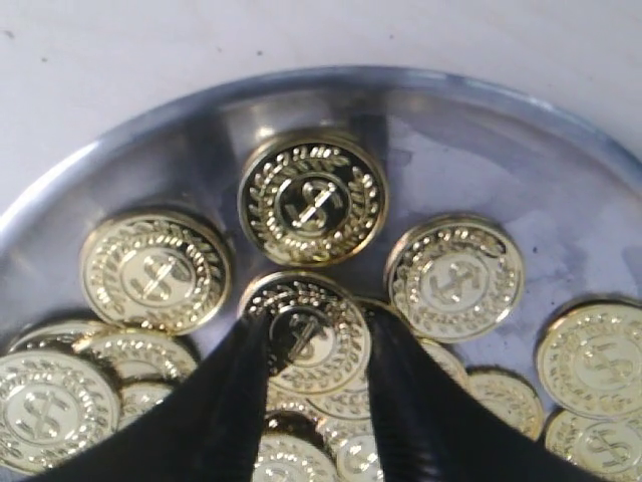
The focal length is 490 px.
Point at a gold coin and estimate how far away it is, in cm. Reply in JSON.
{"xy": [154, 266], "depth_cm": 11.7}
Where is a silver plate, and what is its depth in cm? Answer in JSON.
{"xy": [462, 145], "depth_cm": 11.3}
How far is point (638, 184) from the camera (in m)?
0.114
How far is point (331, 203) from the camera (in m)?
0.115
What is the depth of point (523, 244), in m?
0.123
